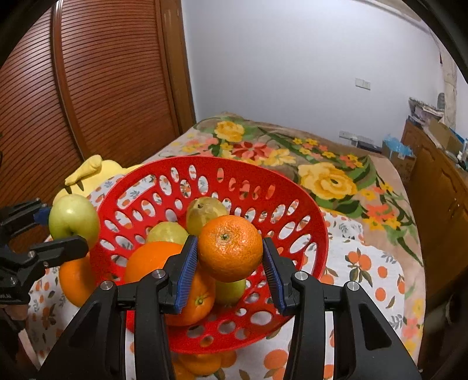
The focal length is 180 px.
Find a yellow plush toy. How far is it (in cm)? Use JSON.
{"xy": [95, 170], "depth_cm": 59.1}
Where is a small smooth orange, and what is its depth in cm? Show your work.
Position in the image: (230, 242)
Endpoints: (198, 248), (262, 248)
Size in the image = 262 - 198 = 64 px
Actual size ≈ 4.0 cm
Depth = focal length × actual size / size in the image = 180 × 4.0 / 64 = 11.2 cm
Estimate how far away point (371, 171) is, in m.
0.79
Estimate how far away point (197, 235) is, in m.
0.21
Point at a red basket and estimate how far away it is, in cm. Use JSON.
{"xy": [267, 191], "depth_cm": 23.0}
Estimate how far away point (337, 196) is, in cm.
67.9
